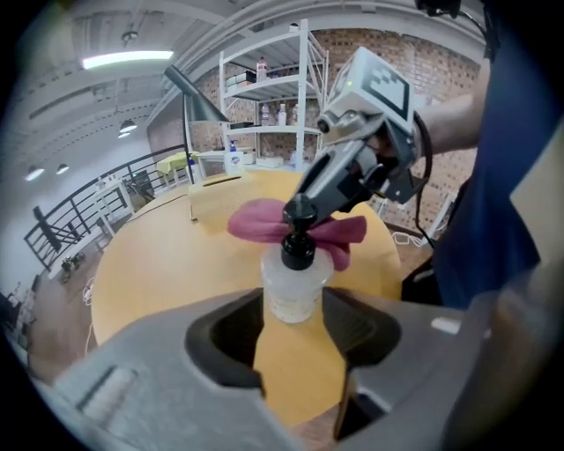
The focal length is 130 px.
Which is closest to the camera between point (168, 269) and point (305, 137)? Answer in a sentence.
The closer one is point (168, 269).
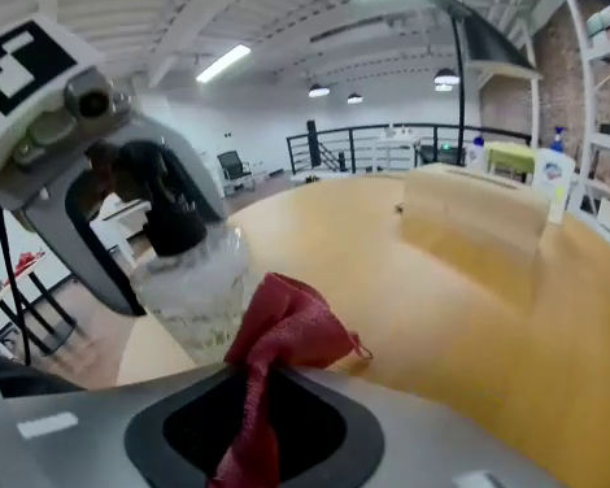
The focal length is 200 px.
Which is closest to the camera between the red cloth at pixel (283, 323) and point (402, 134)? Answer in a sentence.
The closer one is the red cloth at pixel (283, 323).
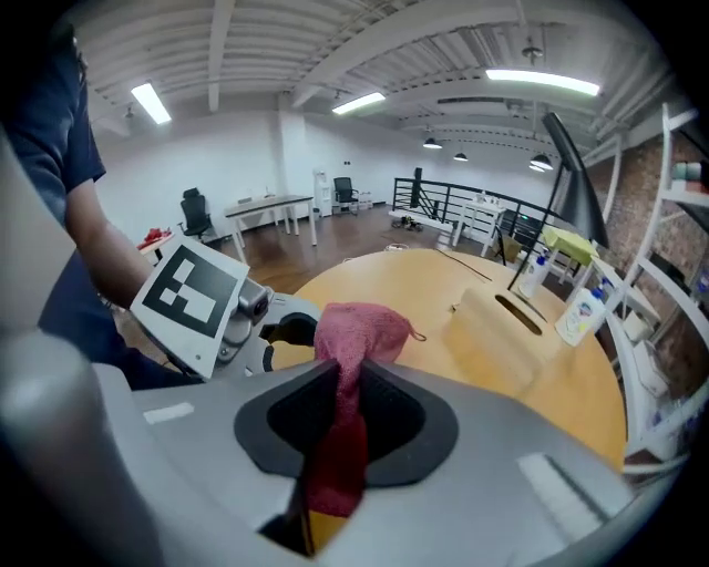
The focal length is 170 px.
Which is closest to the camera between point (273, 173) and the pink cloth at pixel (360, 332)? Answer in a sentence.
The closer one is the pink cloth at pixel (360, 332).
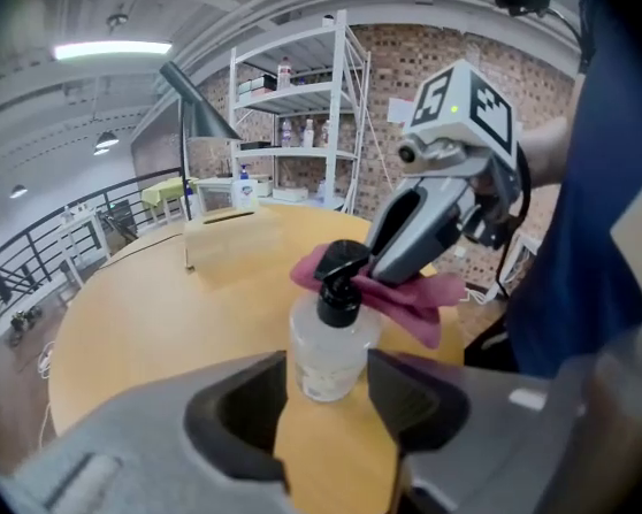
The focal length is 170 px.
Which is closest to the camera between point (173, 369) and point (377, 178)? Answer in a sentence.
The closer one is point (173, 369).
